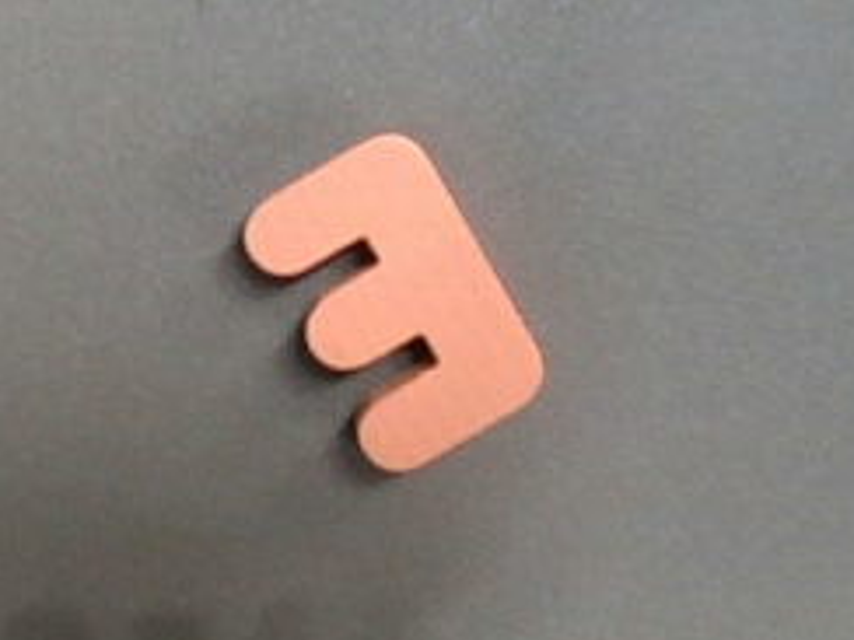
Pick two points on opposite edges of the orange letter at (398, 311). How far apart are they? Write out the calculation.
Physical span ≈ 3.1 cm
Edge pixels: (317, 170), (471, 436)
Span in pixels = √((471 - 317)² + (436 - 170)²) = 307 px
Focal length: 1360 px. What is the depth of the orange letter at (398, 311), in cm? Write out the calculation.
Depth = focal length × physical span / span in pixels = 1360 × 3.1 / 307 = 13.7 cm
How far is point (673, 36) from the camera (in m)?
0.142
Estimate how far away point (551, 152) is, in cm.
14.3
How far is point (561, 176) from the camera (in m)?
0.144
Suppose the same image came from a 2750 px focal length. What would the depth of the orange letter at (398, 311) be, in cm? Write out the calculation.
Depth = focal length × physical span / span in pixels = 2750 × 3.1 / 307 = 27.8 cm
